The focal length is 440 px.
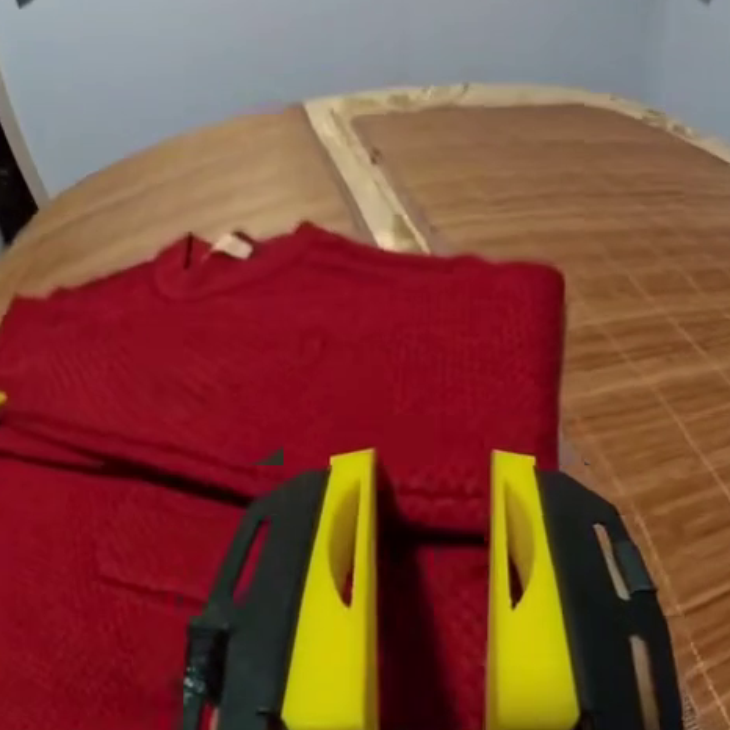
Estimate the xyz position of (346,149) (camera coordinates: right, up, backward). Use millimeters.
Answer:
(-40, 371, -727)

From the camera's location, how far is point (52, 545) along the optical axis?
0.21m

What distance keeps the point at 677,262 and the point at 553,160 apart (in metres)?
0.31

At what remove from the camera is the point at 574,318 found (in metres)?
0.30

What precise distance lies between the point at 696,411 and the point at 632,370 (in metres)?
0.05

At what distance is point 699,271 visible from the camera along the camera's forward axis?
340mm

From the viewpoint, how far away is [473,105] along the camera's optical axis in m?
0.95

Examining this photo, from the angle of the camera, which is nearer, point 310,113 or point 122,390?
point 122,390

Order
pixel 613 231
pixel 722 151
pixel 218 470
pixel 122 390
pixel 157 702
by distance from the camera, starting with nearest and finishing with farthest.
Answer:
pixel 157 702 → pixel 218 470 → pixel 122 390 → pixel 613 231 → pixel 722 151

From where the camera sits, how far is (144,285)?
426 mm

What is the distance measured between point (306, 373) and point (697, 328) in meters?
0.29

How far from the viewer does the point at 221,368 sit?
28.7cm

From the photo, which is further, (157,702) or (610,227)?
(610,227)

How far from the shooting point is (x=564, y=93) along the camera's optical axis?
102.2 centimetres

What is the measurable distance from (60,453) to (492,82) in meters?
1.31

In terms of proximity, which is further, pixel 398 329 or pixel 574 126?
pixel 574 126

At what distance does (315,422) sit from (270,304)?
0.13 metres

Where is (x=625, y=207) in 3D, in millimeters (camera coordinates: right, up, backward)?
(295, 203, -451)

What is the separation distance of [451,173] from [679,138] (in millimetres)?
598

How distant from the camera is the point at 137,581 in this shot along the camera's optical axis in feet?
0.63

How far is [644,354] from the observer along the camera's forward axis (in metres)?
0.26

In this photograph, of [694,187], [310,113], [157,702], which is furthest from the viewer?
[310,113]

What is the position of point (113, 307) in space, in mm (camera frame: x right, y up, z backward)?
(-247, 66, -405)
